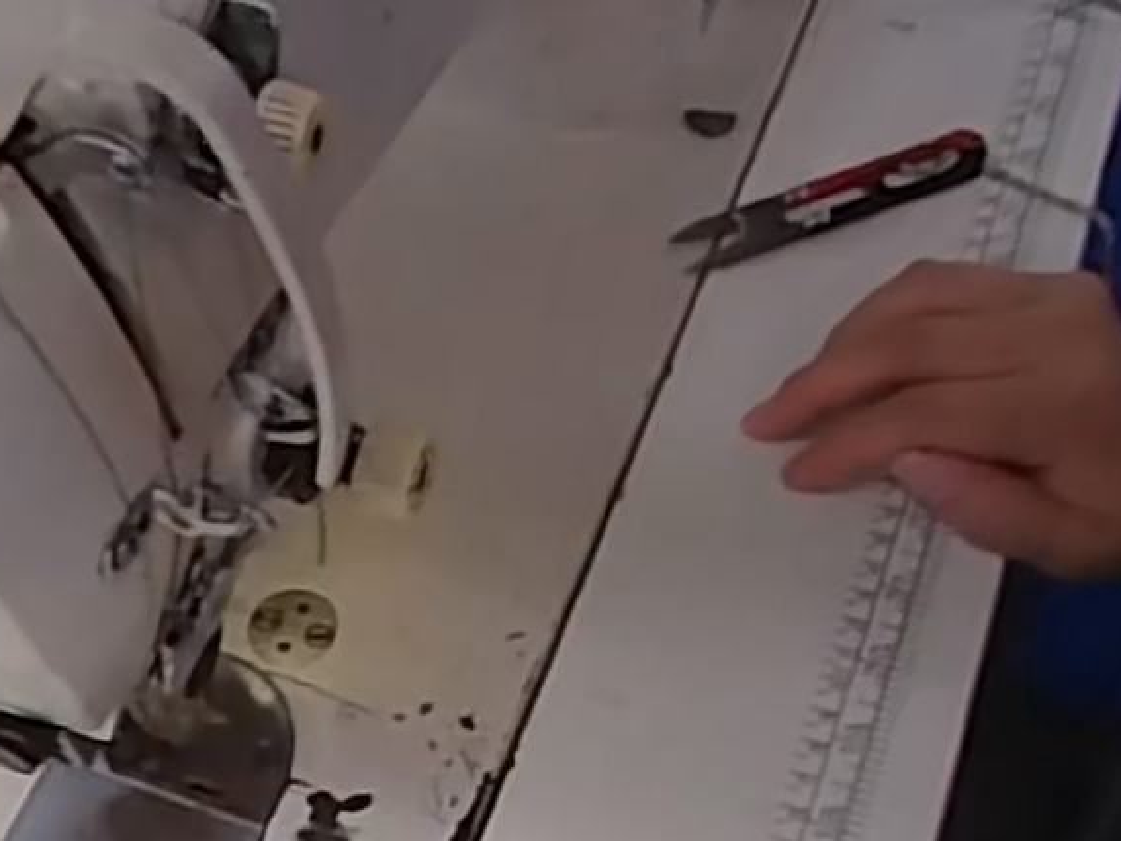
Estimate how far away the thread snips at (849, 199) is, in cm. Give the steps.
Edges: (674, 245), (983, 137)
True span ≈ 11.1 cm
Span in pixels = sqrt((983 - 674)^2 + (245 - 137)^2) = 327 px
Focal length ≈ 1510 px
Depth = focal length * true span / span in pixels = 1510 * 11.1 / 327 = 51.3 cm
